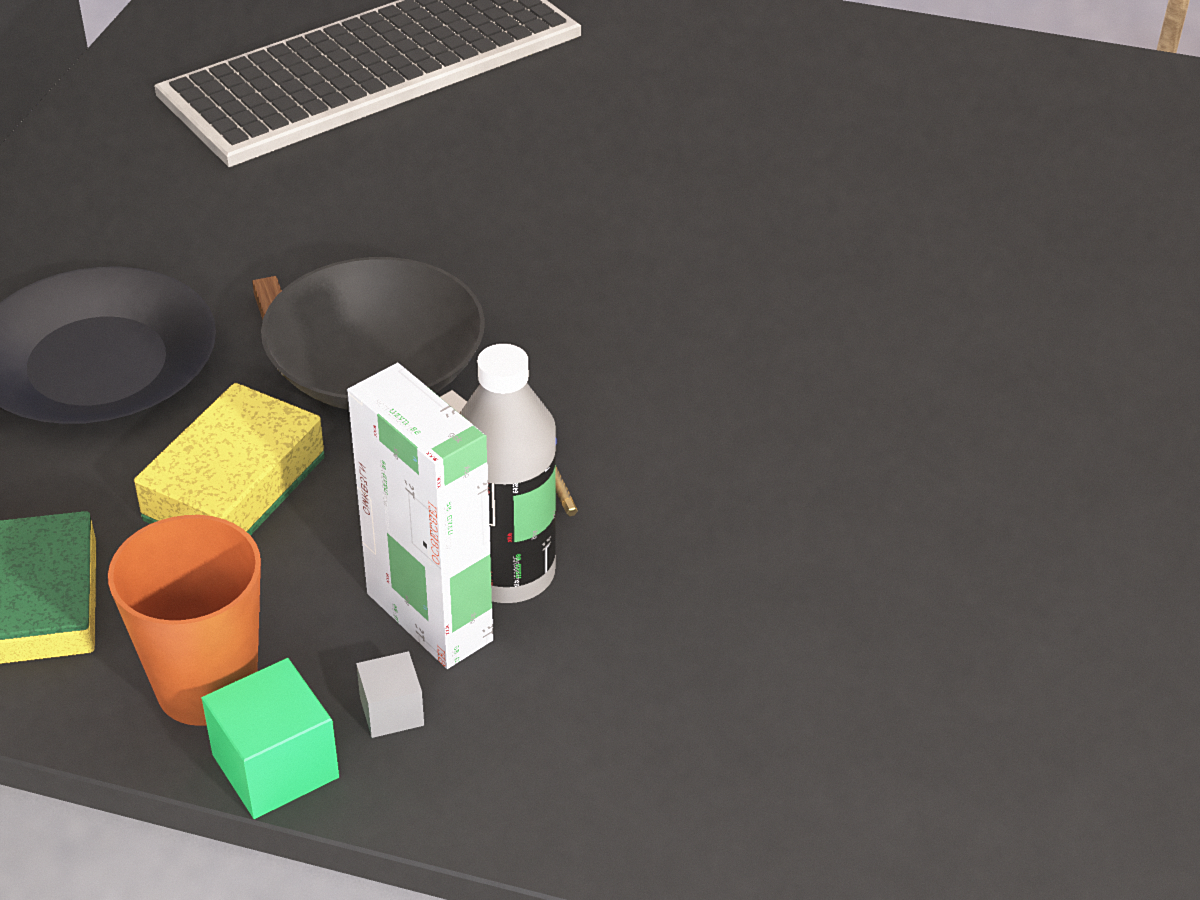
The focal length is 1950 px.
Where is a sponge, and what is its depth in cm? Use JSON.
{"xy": [233, 461], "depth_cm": 129.5}
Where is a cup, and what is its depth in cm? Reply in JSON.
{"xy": [186, 587], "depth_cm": 119.0}
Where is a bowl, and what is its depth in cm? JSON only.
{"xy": [371, 326], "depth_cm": 145.0}
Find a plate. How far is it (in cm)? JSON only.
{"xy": [100, 344], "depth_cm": 143.4}
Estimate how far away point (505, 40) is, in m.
1.724
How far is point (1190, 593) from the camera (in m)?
1.275
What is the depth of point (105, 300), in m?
1.462
